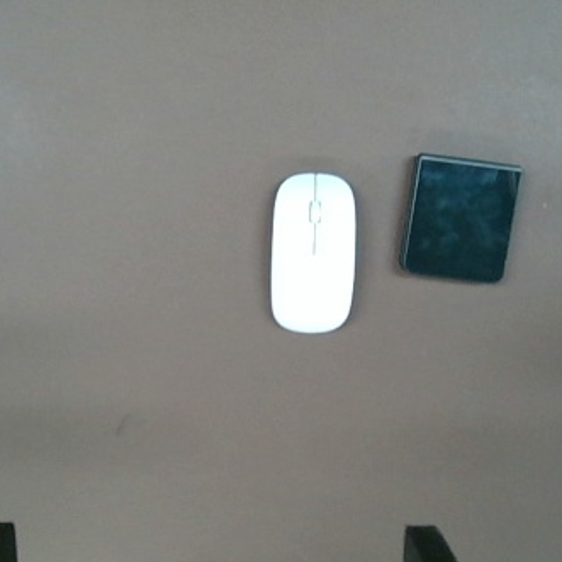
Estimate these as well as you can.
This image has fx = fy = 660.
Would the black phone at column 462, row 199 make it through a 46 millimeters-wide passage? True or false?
False
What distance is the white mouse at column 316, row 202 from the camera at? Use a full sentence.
The distance from the camera to the white mouse at column 316, row 202 comes out to 451 millimeters.
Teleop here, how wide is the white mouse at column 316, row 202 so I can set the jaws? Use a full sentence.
A grasp on the white mouse at column 316, row 202 requires a jaw opening of about 56 millimeters.
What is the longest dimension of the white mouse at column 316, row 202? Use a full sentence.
The object referred to as the white mouse at column 316, row 202 is roughly 110 millimeters long.
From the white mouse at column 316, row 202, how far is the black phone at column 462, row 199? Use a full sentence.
Measured in 3D, the distance from the white mouse at column 316, row 202 to the black phone at column 462, row 199 is 102 millimeters.
